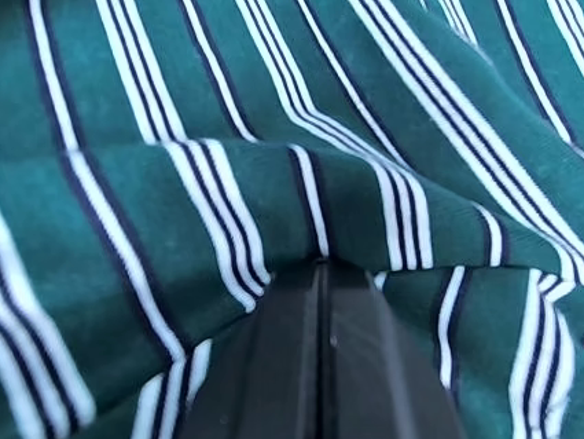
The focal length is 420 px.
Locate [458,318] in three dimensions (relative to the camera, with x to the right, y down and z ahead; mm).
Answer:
(35, 21, 87)

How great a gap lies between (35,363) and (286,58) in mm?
92

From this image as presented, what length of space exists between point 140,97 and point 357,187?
0.05 m

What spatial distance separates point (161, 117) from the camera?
0.309 feet

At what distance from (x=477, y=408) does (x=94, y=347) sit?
77mm

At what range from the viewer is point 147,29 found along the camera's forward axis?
4.06 inches

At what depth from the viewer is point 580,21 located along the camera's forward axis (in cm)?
13.5

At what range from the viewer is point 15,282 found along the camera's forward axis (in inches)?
3.31

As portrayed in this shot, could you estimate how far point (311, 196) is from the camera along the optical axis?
0.09 m

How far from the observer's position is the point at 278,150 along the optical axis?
0.295 ft

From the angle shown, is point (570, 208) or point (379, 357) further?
point (570, 208)

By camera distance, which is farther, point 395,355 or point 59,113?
point 59,113

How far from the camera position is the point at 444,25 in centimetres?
11.9

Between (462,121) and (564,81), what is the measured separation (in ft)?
0.15

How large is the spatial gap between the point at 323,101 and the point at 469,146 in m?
0.04

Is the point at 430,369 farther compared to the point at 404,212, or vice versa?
the point at 404,212

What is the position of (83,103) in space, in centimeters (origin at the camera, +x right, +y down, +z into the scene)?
(-4.6, -2.5, 9.2)

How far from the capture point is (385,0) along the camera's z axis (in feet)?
0.40

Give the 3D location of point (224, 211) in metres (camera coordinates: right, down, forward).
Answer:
(-0.014, -0.002, 0.084)

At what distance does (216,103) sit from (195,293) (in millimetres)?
46

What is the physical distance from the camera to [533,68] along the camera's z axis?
127 mm
